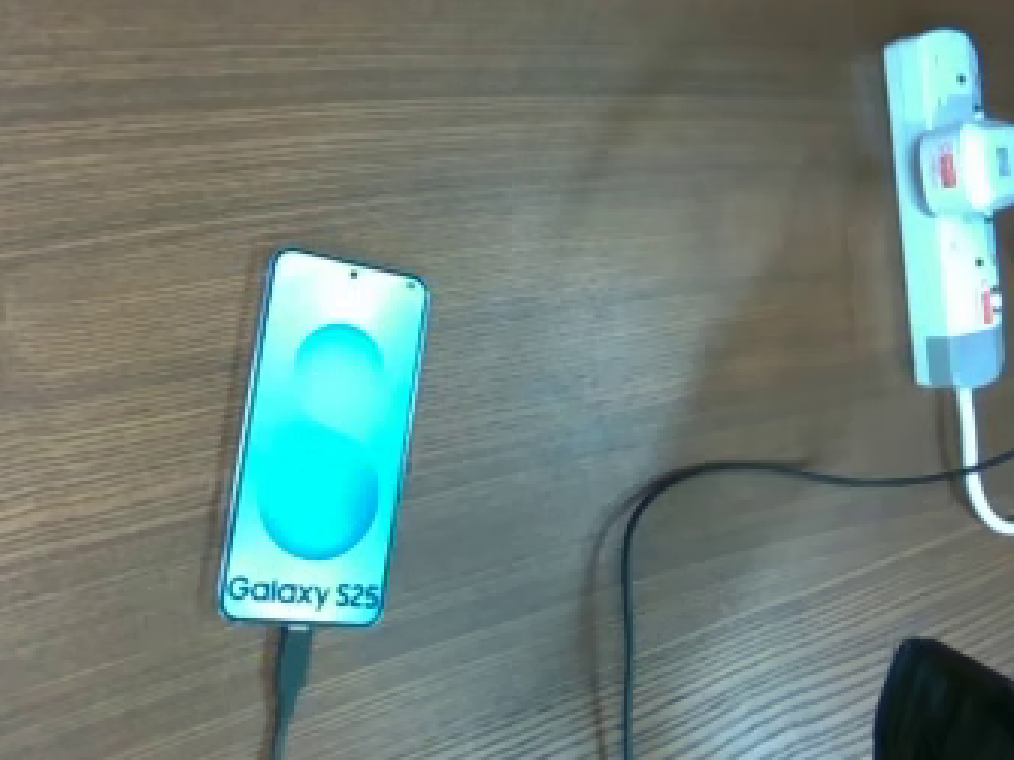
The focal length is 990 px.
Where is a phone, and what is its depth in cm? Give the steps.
Position in the image: (343, 316)
Edges: (296, 622), (349, 263)
Size in pixels = sqrt((349 - 296)^2 + (622 - 263)^2) = 363 px
Real size: about 14.3 cm
Depth = focal length * real size / size in pixels = 990 * 14.3 / 363 = 39.0 cm
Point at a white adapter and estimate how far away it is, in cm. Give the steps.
Position in the image: (964, 174)
Edges: (952, 33), (986, 382)
Size in pixels = sqrt((986 - 952)^2 + (382 - 33)^2) = 351 px
Real size: about 20.1 cm
Depth = focal length * real size / size in pixels = 990 * 20.1 / 351 = 56.7 cm
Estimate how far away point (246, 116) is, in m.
0.385
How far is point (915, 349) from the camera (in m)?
0.572
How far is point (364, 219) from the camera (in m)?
0.408
